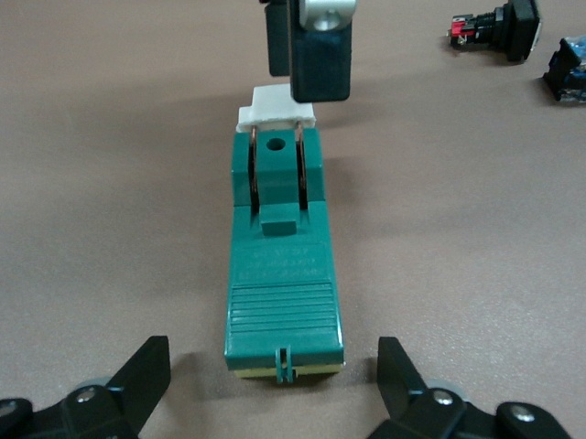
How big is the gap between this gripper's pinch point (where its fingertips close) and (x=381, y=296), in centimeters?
5.8

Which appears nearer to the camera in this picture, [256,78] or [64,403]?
[64,403]

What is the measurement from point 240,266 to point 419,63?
9.40 inches

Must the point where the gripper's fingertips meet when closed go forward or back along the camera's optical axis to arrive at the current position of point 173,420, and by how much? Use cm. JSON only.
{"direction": "back", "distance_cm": 2.5}

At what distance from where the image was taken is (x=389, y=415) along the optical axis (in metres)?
0.137

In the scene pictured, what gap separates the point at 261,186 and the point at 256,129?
0.033 metres

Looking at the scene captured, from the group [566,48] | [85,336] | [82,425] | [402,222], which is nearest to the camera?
[82,425]

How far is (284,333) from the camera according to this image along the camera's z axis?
0.424ft

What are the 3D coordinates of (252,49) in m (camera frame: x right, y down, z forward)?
(-0.039, -0.154, 0.312)

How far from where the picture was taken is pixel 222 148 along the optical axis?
0.235 metres

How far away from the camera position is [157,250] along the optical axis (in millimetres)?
189

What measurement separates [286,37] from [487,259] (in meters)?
0.148

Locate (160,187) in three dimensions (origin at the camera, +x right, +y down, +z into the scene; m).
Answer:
(-0.083, -0.022, 0.216)

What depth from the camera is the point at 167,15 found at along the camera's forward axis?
0.363 metres

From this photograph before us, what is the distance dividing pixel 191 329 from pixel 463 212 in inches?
6.05

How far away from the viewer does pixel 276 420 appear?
138 mm

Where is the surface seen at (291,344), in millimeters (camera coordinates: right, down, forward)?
(-2, 43, 127)

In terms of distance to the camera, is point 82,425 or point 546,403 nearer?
point 82,425

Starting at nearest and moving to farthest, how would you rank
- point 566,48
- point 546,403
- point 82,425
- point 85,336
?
point 82,425 → point 546,403 → point 85,336 → point 566,48

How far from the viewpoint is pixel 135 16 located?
36.6 centimetres

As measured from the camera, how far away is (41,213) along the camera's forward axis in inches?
8.20

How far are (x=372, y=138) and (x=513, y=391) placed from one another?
15.9 cm

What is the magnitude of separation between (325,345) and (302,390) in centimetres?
3.1

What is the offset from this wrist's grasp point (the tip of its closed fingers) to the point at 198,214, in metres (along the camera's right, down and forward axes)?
(-0.045, -0.067, 0.038)

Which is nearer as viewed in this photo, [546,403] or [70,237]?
[546,403]

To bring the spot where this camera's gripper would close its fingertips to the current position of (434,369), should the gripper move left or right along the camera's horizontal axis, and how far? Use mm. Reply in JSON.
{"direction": "right", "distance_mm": 68}

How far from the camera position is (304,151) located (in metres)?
0.160
